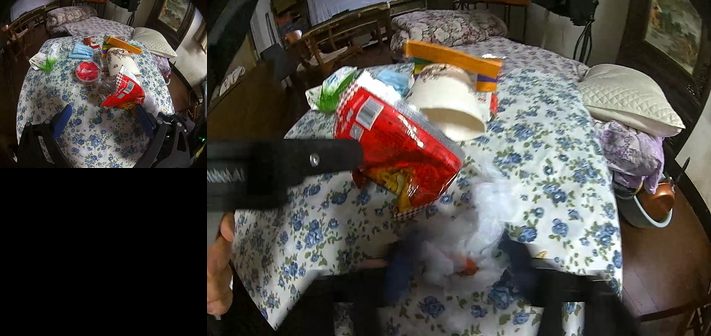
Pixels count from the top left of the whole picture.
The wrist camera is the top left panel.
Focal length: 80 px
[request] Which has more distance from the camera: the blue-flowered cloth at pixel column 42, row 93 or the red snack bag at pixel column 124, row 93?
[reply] the blue-flowered cloth
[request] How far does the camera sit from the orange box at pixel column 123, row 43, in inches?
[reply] 6.4 inches
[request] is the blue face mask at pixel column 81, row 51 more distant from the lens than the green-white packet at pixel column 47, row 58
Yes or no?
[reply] yes
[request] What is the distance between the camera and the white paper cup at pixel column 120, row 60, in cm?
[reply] 16.9 centimetres
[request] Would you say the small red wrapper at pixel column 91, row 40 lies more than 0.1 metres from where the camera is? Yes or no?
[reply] yes
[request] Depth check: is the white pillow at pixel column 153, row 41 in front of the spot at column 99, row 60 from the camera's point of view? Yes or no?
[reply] no
